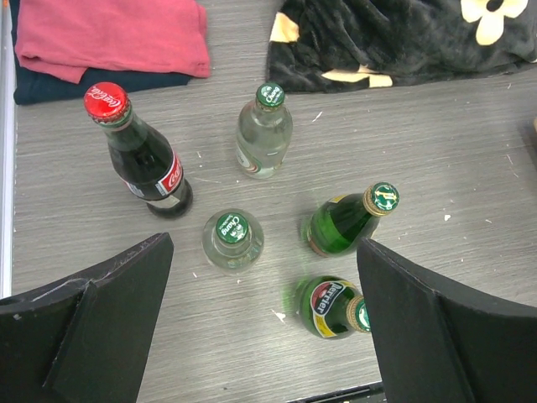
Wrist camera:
Looking at the red cap near column 105, row 98 and the beverage bottle near column 146, row 161, the camera sits closer to the red cap.
The span of the red cap near column 105, row 98 from edge to edge is 2.8 cm.
